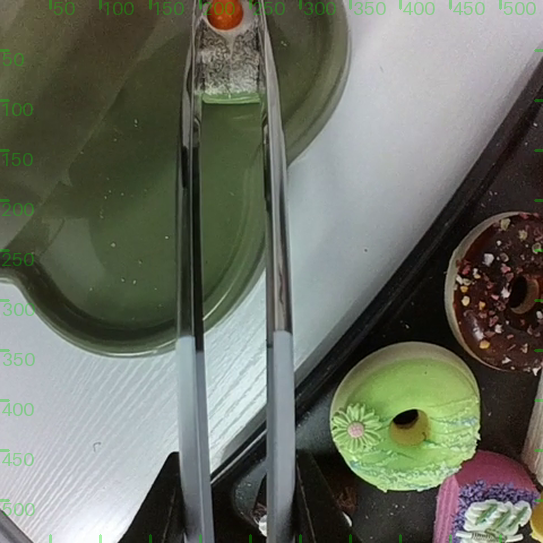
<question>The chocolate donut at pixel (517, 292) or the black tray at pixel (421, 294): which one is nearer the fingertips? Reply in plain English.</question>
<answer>Closer one's the black tray.</answer>
